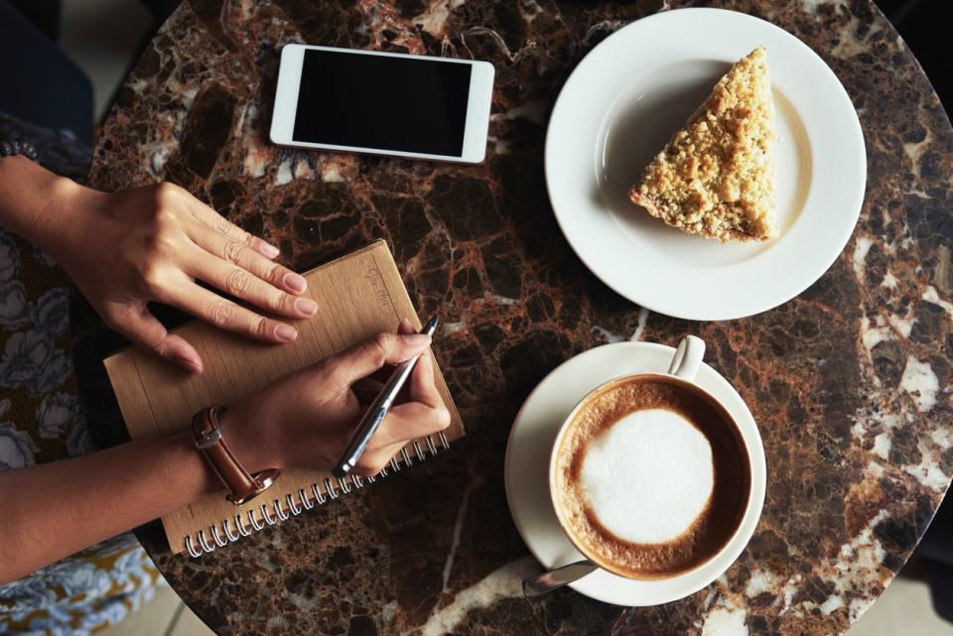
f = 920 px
The spiral notebook seen at (250, 368) appears at a camera distance of 23.0 inches.
The estimated depth of the white smartphone from the camera is 23.8 inches.
Along the camera's viewing axis, the white round plate seen at (646, 119) is 23.7 inches out.
The distance from the camera to the spot at (14, 60) comes out to 27.7 inches.
Measured point to point, the white round plate seen at (646, 119) and the spiral notebook seen at (250, 368) are 11.9 inches apart.
